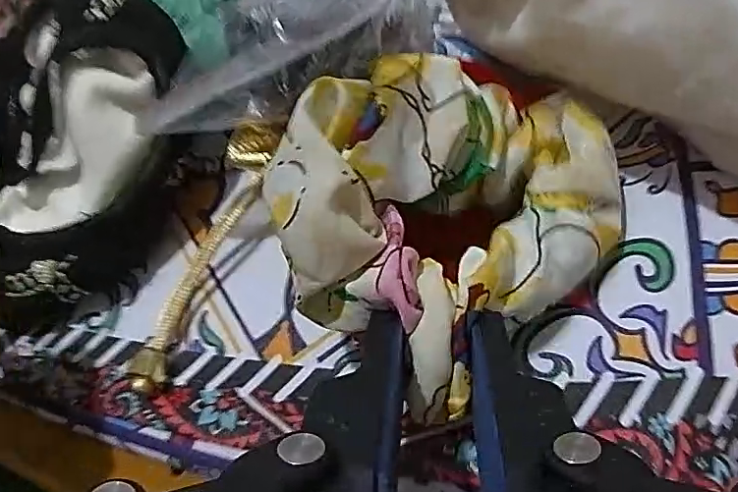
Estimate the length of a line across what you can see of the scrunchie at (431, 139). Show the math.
Physical span: about 7.0 cm
Edges: (308, 88), (548, 305)
Span in the image = sqrt((548 - 308)^2 + (305 - 88)^2) = 324 px
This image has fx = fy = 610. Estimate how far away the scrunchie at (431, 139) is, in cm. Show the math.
Depth = focal length * physical span / span in the image = 610 * 7.0 / 324 = 13.2 cm
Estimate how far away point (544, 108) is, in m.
0.152
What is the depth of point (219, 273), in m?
0.168
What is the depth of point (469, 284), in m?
0.125
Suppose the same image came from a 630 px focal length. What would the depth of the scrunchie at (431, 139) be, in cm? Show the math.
Depth = focal length * physical span / span in the image = 630 * 7.0 / 324 = 13.6 cm
